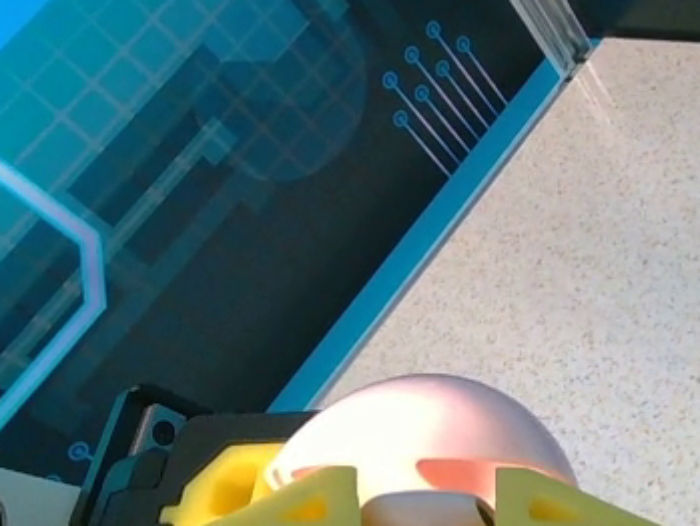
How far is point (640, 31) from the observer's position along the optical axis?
0.800 m

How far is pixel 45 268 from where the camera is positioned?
0.689 m

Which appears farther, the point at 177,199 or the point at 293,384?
the point at 293,384

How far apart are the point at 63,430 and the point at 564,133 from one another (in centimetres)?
55.6

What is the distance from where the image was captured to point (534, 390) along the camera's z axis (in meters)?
0.621

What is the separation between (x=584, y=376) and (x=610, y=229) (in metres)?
0.144

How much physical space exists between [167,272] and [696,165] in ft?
1.587

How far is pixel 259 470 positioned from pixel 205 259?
0.628 metres

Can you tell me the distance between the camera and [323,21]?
752 millimetres

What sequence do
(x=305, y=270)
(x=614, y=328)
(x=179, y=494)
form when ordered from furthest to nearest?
(x=305, y=270)
(x=614, y=328)
(x=179, y=494)

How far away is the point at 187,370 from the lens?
780 mm

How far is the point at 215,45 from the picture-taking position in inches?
27.83

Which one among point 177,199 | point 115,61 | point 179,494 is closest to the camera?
point 179,494

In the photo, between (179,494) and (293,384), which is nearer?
(179,494)

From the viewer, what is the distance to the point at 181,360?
0.775m

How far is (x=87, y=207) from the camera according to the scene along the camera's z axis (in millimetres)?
693

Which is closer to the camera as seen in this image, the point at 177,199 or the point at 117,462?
the point at 117,462

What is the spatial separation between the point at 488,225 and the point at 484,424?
679 mm

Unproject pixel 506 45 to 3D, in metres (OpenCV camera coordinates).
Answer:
(0.178, -0.247, 0.869)

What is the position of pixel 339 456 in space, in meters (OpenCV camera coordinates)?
(-0.001, 0.027, 0.113)

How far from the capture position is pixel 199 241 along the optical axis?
752mm

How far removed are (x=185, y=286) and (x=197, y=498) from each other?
0.625m

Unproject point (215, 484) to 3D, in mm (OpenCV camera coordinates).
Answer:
(-24, 39, 145)
